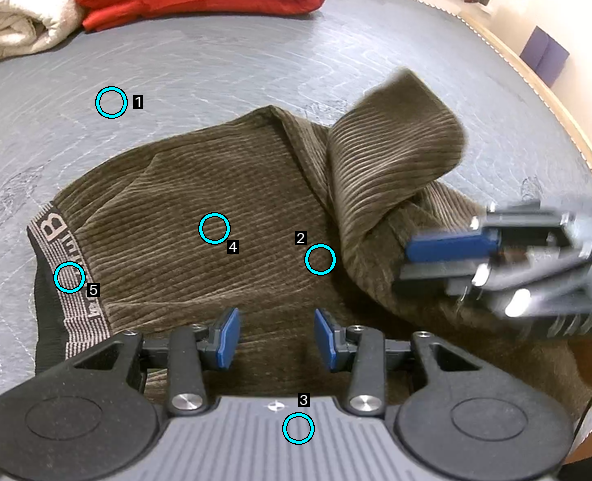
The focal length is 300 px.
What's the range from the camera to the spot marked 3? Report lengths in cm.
5.5
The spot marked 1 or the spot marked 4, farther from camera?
spot marked 1
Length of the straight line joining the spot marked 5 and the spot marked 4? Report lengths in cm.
13.8
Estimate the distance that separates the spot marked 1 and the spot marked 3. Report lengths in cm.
44.1
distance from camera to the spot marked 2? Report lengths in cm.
26.2
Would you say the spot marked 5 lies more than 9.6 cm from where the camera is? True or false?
true
